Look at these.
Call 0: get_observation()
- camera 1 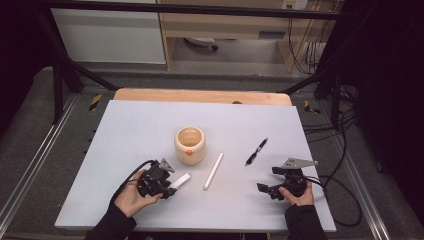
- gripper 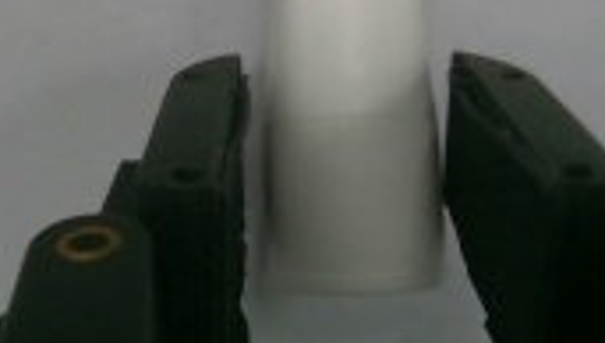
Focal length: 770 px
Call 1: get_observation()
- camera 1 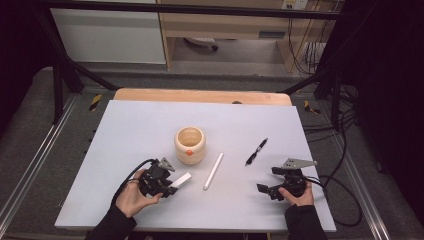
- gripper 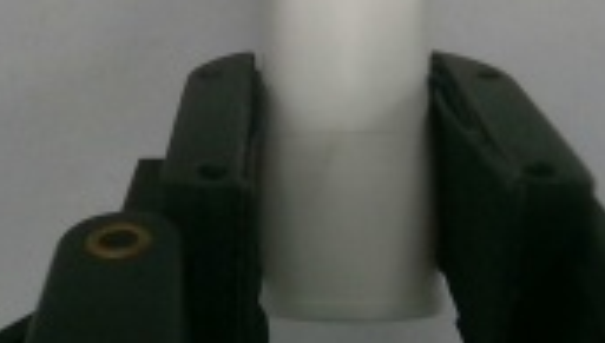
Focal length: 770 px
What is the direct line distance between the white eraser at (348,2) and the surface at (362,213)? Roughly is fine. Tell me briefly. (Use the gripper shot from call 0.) roughly 3cm
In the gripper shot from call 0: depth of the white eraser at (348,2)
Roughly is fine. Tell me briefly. Somewhere near 10cm.
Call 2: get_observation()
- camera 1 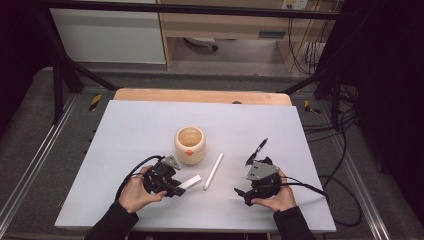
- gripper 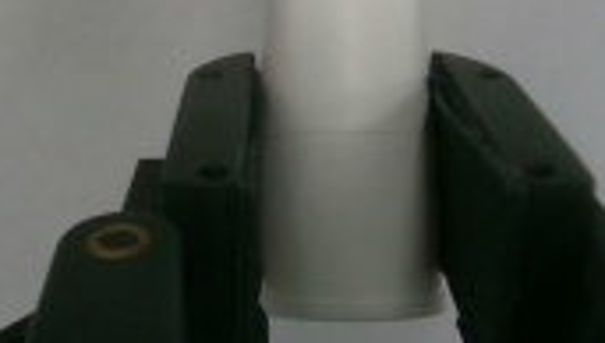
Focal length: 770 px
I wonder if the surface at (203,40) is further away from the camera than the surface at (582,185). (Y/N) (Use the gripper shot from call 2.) Y.
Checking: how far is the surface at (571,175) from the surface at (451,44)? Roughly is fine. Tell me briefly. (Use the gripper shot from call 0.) approx 5cm
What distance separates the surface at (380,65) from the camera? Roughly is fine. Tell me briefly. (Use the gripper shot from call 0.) The surface at (380,65) sits about 10cm away.
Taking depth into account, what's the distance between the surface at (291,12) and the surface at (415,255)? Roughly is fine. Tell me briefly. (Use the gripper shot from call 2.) About 3cm, straight-line.
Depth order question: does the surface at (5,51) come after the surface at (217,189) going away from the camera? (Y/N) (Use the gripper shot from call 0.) Y.
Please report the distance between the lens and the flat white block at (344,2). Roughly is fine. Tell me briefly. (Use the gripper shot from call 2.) Roughly 8cm.
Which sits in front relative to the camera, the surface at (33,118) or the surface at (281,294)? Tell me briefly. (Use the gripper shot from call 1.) That's the surface at (281,294).
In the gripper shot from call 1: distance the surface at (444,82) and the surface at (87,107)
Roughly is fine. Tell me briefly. ~6cm
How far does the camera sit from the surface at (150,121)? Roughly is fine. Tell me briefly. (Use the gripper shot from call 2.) Looks like 14cm.
